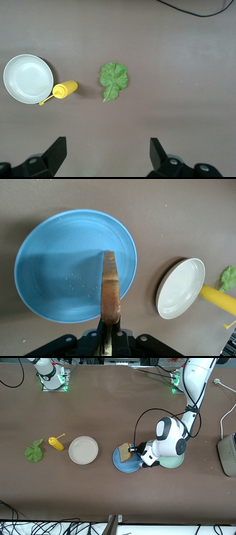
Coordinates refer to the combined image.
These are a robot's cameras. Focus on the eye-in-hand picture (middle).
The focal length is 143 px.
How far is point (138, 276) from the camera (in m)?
0.345
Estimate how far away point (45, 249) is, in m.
0.207
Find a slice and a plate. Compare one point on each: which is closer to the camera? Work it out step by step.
Slice: at (111, 293), depth ≈ 12.4 cm
Plate: at (55, 253), depth ≈ 21.7 cm
Comparison: 12.4 < 21.7
Closer to the camera: slice
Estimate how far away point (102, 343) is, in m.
0.124
